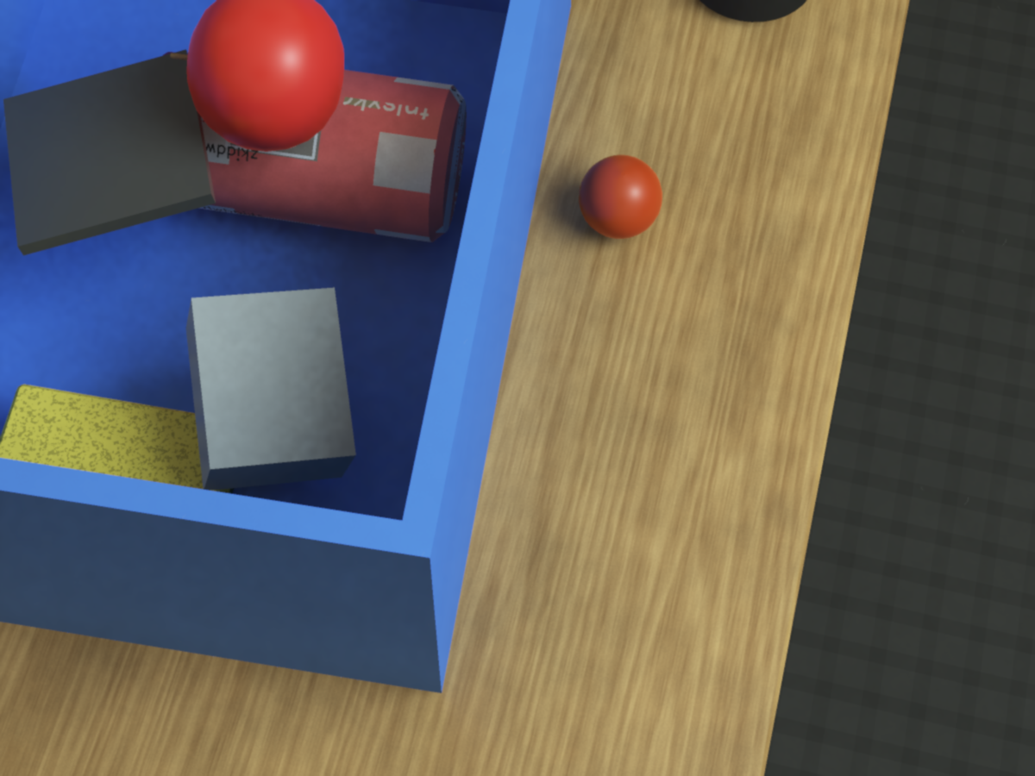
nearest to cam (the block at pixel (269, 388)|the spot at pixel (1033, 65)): the block at pixel (269, 388)
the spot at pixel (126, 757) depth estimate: 81.6 centimetres
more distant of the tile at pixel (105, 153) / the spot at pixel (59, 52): the spot at pixel (59, 52)
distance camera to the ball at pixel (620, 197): 90.7 centimetres
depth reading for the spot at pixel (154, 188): 84.1 centimetres
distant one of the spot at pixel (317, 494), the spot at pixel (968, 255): the spot at pixel (968, 255)
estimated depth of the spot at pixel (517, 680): 83.4 centimetres
